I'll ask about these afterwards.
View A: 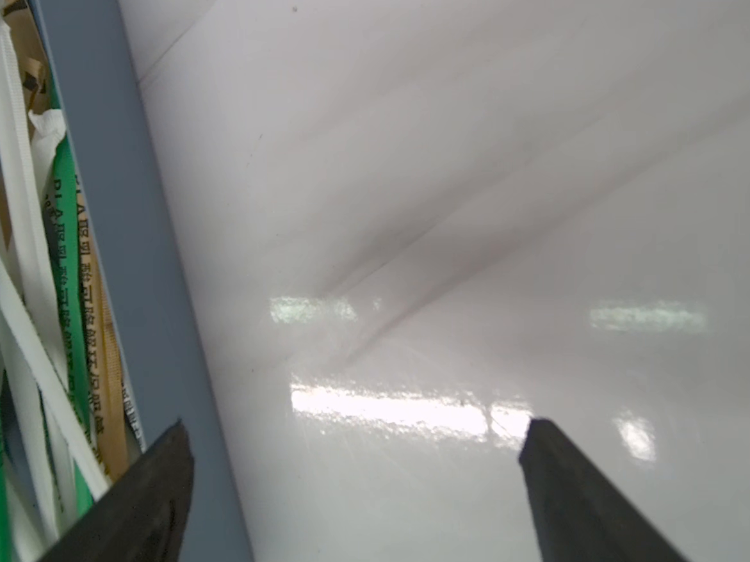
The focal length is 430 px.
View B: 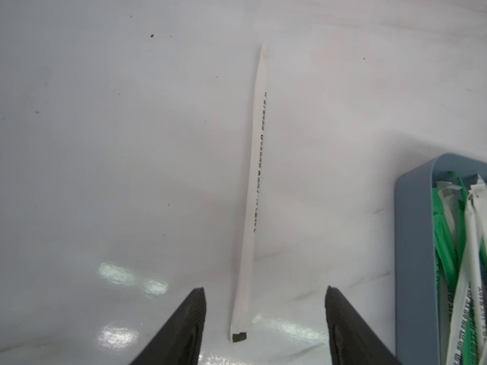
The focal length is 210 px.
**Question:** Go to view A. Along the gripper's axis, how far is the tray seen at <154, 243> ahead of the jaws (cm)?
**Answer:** about 7.2 centimetres

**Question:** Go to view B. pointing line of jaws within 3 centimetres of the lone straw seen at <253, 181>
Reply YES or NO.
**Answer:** YES

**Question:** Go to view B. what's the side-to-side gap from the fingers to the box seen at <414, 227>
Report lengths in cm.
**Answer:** 12.2 centimetres right

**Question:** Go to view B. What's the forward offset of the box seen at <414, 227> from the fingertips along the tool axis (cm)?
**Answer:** about 7.8 centimetres

